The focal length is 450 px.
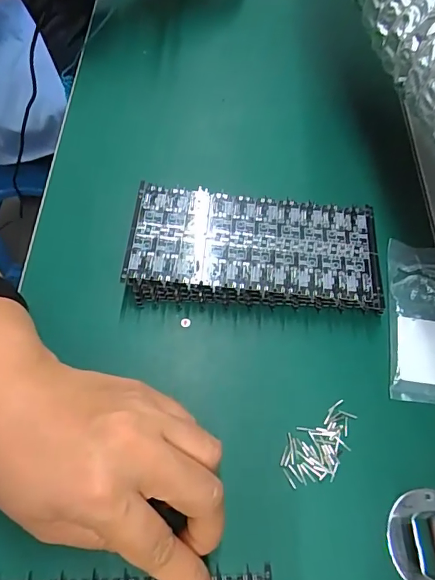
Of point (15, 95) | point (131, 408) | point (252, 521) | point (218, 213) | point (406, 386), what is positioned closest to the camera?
point (131, 408)

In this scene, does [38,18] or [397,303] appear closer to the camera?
[397,303]

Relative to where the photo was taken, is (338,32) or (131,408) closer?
(131,408)

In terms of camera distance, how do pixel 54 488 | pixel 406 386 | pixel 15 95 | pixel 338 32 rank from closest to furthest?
1. pixel 54 488
2. pixel 406 386
3. pixel 338 32
4. pixel 15 95

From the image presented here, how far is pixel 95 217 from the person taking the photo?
65.1 cm

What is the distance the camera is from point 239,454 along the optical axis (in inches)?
10.38

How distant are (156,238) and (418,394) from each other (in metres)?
0.20

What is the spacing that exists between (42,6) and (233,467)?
0.65 metres

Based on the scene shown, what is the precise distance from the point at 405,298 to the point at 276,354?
0.10 meters

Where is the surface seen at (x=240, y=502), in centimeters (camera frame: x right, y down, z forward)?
(1.3, 11.9, 25.1)

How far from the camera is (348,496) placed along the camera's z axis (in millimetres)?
254

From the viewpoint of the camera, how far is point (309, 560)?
0.24m

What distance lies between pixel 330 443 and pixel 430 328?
0.11 meters

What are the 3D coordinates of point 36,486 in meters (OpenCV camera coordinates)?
(-0.079, 0.086, 0.197)

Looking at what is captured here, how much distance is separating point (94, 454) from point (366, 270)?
0.20m

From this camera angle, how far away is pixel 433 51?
0.27m

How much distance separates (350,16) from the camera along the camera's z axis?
46.5 centimetres

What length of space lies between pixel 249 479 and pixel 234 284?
0.382ft

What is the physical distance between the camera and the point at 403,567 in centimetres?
24.0

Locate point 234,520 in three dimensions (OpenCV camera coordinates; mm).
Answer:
(10, 127, 248)

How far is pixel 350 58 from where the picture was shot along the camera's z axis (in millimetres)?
478

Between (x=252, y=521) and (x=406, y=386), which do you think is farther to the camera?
(x=406, y=386)

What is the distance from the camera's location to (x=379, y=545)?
24.4cm
